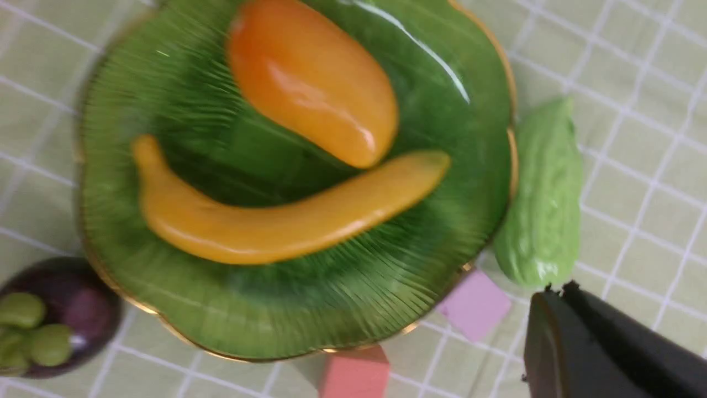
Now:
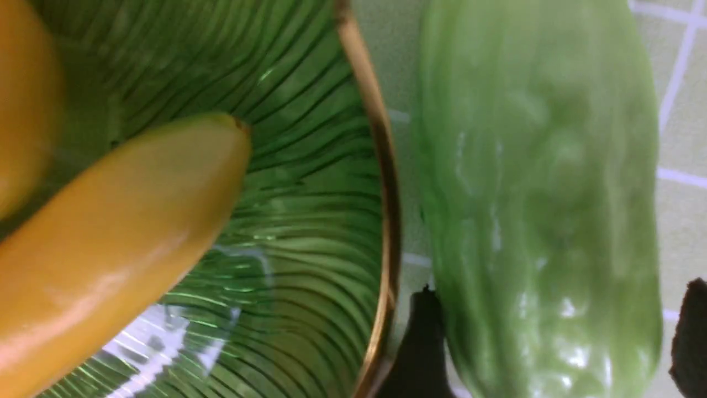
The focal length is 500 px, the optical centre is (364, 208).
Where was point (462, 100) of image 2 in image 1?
[550, 164]
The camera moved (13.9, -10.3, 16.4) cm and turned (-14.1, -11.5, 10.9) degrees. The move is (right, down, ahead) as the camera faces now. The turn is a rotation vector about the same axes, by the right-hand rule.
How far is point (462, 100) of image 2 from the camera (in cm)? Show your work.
Match in image 1: (550, 164)
Lens distortion: small
Without the rotation = (550, 164) rotated by (14.1, 11.5, -10.9) degrees = (666, -29)
Shift in x = 666 - 462 = 204 px
Pixels from centre = 666 - 364 = 302 px
Depth = (focal length * move right - pixels from centre * move ahead) / shift = (500 * 13.9 - 302 * 16.4) / 204 = (6950 - 4952.8) / 204 = 1997.2 / 204 = 9.8 cm
